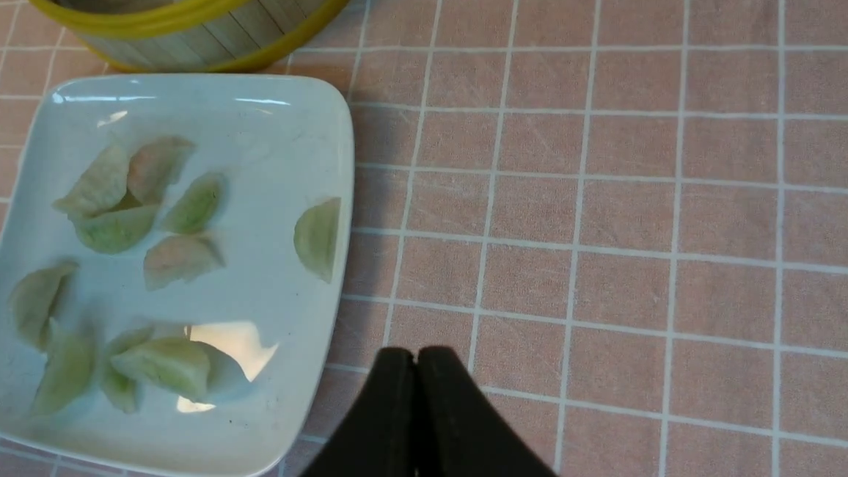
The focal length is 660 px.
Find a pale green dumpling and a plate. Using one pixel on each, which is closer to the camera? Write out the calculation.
Pale green dumpling: pixel (318, 222), depth: about 38.0 cm
Plate: pixel (265, 125), depth: about 42.0 cm
Comparison: 38.0 < 42.0
Closer to the camera: pale green dumpling
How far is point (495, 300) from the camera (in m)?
0.357
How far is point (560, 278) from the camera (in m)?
0.351
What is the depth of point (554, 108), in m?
0.379
